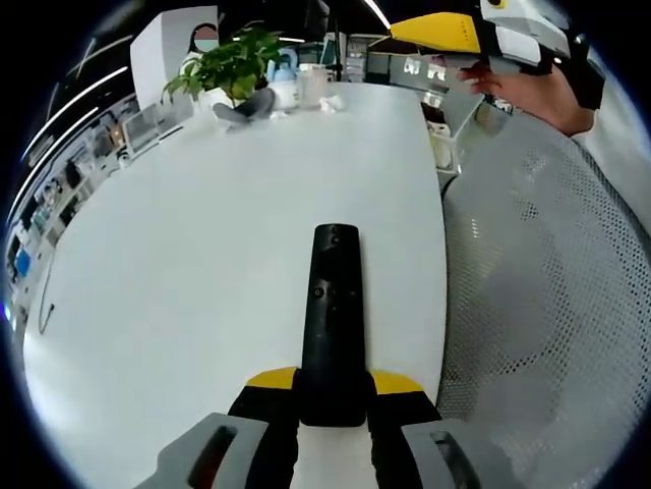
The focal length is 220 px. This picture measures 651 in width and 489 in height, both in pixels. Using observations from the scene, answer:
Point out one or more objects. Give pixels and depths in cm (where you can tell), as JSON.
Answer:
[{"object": "white table", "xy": [203, 275], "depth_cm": 16.8}, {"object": "spray bottle", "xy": [286, 73]}, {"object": "grey mesh chair", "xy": [549, 295]}, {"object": "long black remote control", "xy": [333, 326], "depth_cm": 11.6}, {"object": "potted plant", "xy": [236, 69]}]

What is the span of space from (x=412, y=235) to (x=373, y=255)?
0.154 ft

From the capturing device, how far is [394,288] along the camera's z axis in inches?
6.34

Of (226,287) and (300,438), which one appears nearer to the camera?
(300,438)

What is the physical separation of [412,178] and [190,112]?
1739 millimetres

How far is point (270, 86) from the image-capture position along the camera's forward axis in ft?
1.39

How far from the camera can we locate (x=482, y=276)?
0.16 meters

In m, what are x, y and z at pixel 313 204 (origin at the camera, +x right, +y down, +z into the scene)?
(-0.025, -0.063, 0.221)

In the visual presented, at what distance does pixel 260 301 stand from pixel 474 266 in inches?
7.30

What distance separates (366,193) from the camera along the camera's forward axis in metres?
0.23

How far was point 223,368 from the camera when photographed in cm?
12.2

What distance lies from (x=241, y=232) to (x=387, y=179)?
18.3cm

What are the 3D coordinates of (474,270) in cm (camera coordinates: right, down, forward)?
(12.4, 0.6, 16.6)

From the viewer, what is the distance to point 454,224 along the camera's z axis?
0.21 m

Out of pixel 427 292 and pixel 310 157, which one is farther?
pixel 310 157

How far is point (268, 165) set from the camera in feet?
0.91

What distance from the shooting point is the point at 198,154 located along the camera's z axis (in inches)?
13.58

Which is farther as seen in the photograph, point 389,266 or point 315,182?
point 315,182
